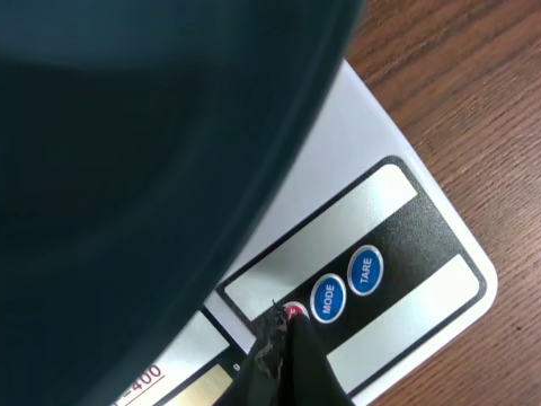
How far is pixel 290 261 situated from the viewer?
11.2 centimetres

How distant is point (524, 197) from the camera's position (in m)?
0.128

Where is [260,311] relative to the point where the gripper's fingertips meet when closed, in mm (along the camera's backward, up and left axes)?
(-19, 0, 8)

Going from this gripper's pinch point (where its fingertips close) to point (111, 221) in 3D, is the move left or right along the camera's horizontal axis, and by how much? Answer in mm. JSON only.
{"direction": "left", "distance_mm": 52}

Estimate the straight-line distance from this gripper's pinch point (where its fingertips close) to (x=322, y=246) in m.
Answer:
0.029

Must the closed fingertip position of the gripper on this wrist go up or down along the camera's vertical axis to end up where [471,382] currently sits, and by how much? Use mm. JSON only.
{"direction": "down", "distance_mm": 32}

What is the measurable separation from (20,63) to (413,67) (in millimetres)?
125

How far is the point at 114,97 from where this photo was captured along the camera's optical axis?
10.9cm

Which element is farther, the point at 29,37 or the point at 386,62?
the point at 386,62

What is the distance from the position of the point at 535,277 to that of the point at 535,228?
0.018 metres

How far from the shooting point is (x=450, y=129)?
129mm

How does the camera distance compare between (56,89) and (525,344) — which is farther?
(525,344)

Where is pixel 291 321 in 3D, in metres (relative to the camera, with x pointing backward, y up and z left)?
(-0.087, -0.028, -0.005)

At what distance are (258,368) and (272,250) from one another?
0.049 m

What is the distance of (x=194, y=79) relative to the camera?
10.9cm

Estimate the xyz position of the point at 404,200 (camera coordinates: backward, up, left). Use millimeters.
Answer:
(-111, 1, -42)

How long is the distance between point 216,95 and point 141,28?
2.8 centimetres

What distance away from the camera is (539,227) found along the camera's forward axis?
0.127 m

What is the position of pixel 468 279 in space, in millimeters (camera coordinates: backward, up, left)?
(-114, -25, -64)

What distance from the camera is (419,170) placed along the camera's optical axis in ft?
0.365

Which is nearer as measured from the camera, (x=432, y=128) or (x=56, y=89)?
(x=56, y=89)

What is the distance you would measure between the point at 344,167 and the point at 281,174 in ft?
0.063

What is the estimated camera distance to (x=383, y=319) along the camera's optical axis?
0.114 metres

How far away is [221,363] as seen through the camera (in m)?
0.115
